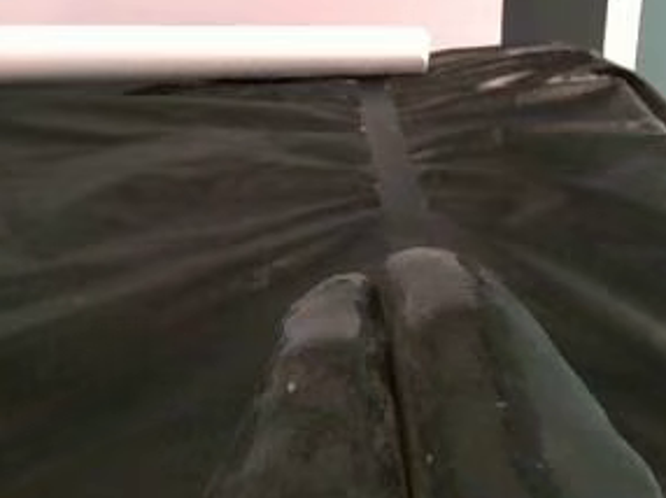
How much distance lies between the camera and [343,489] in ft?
0.20

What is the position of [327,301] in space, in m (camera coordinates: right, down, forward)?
(0.000, 0.005, 0.083)

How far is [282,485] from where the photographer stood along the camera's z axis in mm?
62

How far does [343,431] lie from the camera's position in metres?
0.07

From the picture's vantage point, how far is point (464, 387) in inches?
2.67

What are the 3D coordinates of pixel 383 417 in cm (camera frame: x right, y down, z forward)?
(0.4, 1.2, 6.8)

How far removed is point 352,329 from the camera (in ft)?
0.26

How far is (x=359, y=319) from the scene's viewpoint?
7.9cm

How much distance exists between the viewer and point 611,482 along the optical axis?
2.44 inches

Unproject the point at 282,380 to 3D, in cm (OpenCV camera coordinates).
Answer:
(-0.4, 1.0, 7.3)

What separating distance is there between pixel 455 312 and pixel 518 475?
0.02 metres

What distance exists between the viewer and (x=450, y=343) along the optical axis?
7.2 cm

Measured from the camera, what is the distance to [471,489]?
2.39 inches
